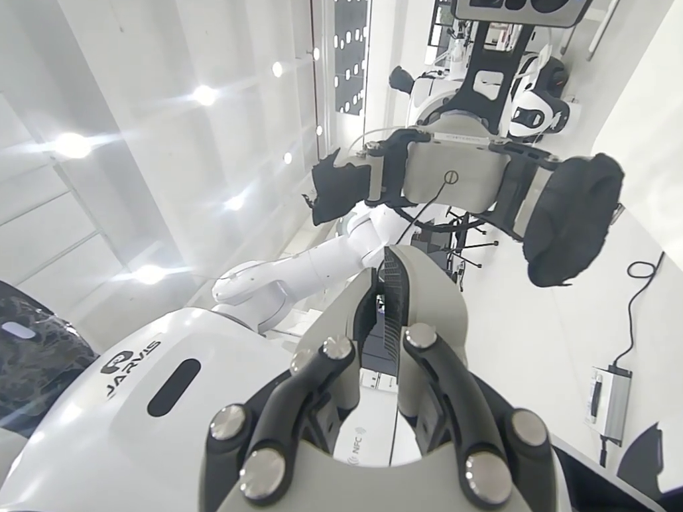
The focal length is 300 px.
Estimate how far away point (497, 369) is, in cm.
247.7
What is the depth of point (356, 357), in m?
0.09
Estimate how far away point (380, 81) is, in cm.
612.3
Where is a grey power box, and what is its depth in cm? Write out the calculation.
Pixel: (610, 386)
Endpoints: (602, 436), (612, 367)
Size in the image = √((612 − 602)² + (436 − 367)²) = 70 px
Actual size ≈ 26.8 cm
Distance from the camera = focal length × actual size / size in the image = 300 × 26.8 / 70 = 114.9 cm
